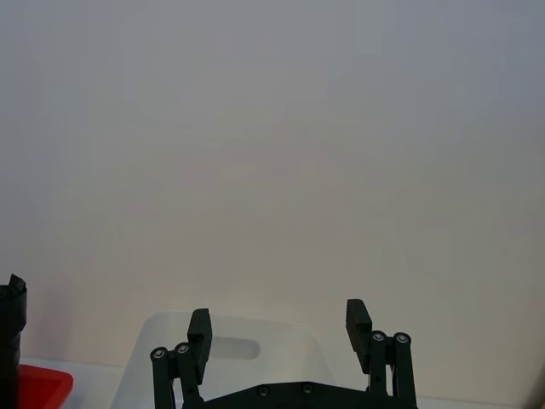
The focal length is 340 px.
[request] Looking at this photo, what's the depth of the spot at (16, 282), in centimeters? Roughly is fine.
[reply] I'd estimate 29 cm.
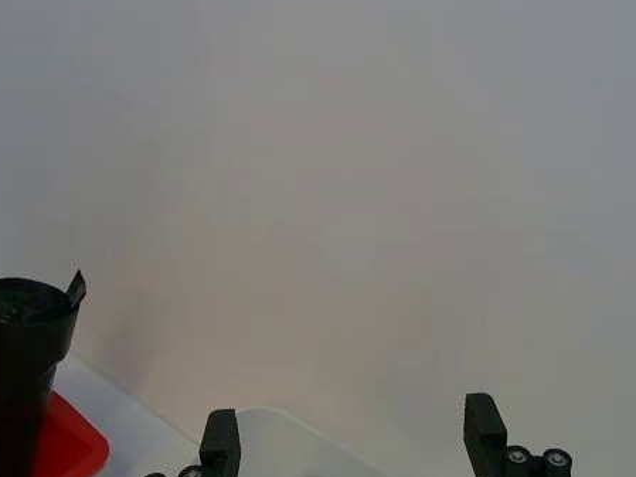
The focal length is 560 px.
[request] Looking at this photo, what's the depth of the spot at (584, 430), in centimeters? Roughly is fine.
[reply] I'd estimate 32 cm.
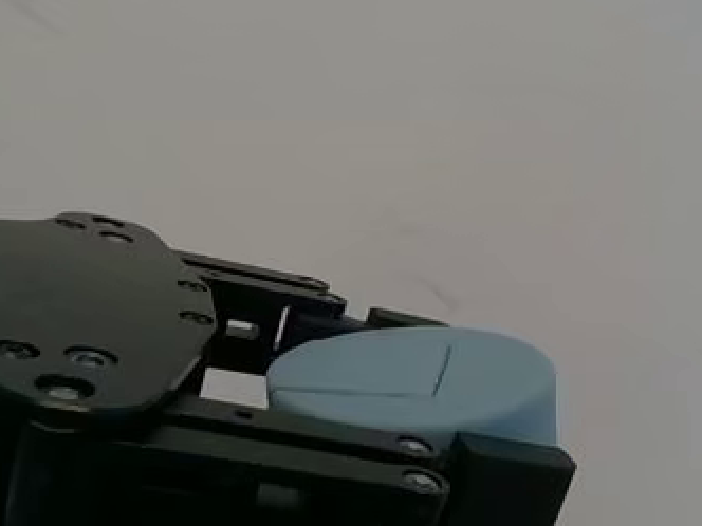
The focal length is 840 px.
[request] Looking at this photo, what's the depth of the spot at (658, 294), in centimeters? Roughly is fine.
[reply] I'd estimate 41 cm.
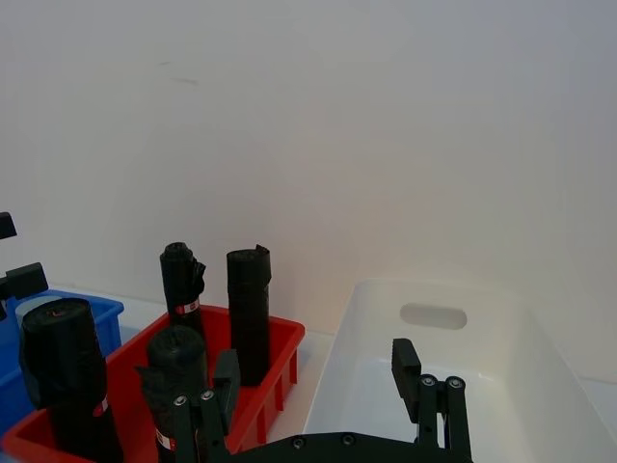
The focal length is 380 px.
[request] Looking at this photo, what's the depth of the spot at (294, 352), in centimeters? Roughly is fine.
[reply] I'd estimate 44 cm.
